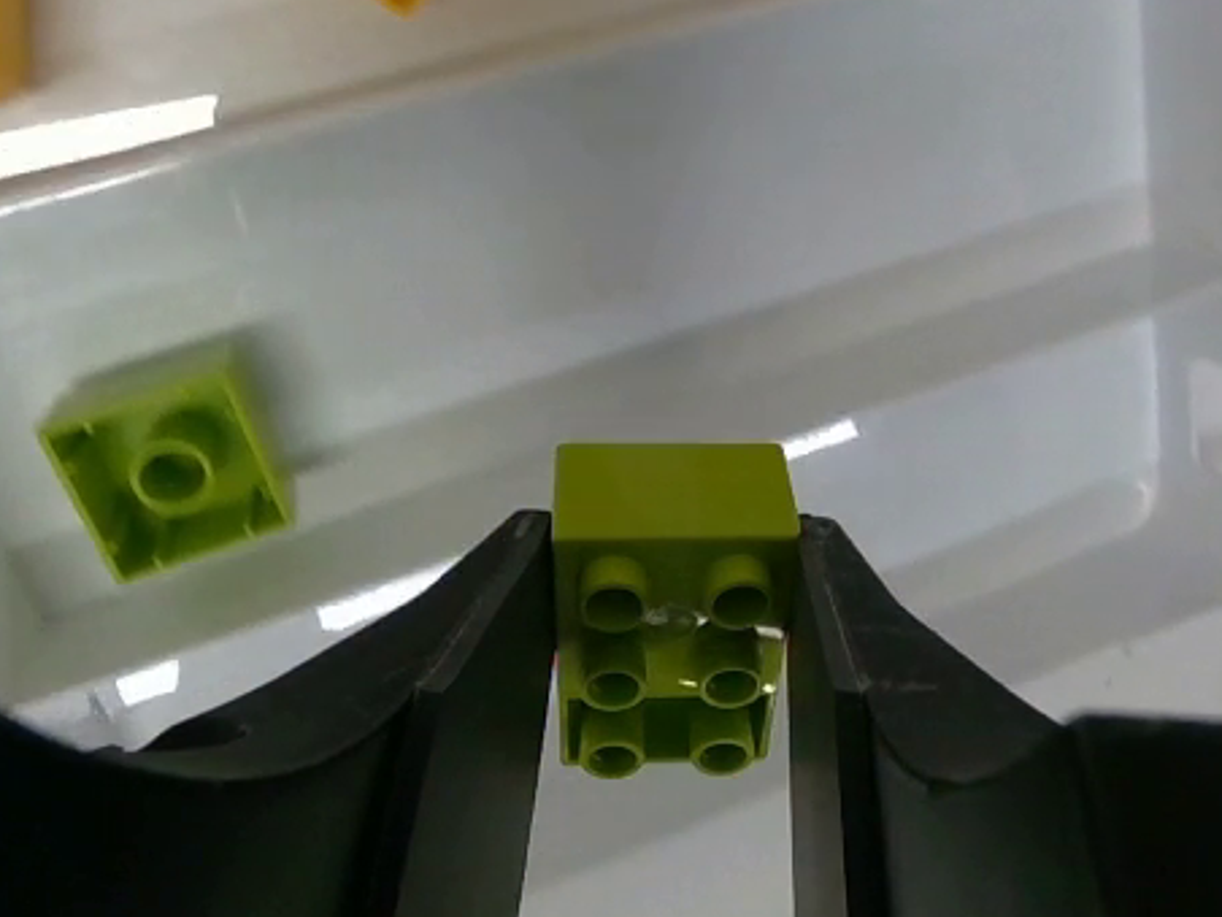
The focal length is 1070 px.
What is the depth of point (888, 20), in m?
0.219
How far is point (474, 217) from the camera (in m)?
0.205
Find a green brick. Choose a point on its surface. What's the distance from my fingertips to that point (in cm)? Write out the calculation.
Where the fingertips would meet: pixel (657, 540), depth ~ 14.9 cm
Green brick: pixel (674, 531), depth ~ 13.3 cm
Ahead = object depth - fingertip depth = 13.3 - 14.9 = -1.6 cm
Right of the fingertips ~ 0.3 cm
Down from the fingertips ~ -0.3 cm
Distance = sqrt(ahead**2 + right**2 + down**2) = sqrt((-1.6)**2 + 0.3**2 + (-0.3)**2) = 1.7 cm
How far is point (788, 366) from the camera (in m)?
0.239
